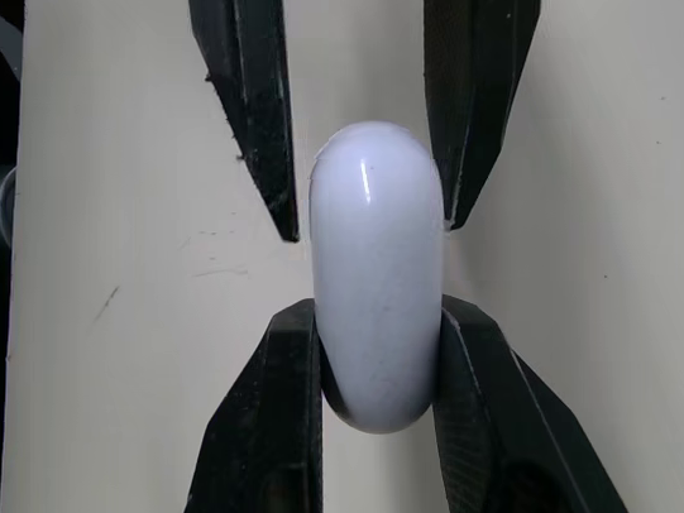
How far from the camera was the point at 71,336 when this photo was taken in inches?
7.06

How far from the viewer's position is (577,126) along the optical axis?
0.622 feet

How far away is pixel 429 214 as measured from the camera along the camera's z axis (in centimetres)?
7.2

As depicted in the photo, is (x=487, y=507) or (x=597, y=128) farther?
(x=597, y=128)

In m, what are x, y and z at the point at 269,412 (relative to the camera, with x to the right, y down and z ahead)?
(-0.010, 0.021, 0.064)

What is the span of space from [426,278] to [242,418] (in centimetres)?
3.2

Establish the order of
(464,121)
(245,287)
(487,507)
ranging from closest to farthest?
(487,507), (464,121), (245,287)

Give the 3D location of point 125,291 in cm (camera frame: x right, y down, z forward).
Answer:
(-8.1, 1.3, 18.3)

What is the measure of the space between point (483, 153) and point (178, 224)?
0.436ft

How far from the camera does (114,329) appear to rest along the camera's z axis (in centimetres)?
17.9

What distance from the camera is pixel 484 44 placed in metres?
0.08

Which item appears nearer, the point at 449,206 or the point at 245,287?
the point at 449,206

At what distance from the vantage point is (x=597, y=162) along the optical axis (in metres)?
0.19

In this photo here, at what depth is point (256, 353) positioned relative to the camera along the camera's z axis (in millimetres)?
75

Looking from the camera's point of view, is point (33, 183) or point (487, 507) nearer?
point (487, 507)

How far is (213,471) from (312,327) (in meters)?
0.03

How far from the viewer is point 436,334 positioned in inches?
3.05

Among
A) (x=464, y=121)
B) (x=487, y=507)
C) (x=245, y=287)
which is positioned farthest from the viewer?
(x=245, y=287)

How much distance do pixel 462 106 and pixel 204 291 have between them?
0.12 m

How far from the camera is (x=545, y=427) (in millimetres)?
62

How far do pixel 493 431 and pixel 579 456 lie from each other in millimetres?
11

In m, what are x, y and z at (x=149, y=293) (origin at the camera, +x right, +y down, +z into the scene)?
(-0.072, 0.014, 0.182)

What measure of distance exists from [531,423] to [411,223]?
31mm
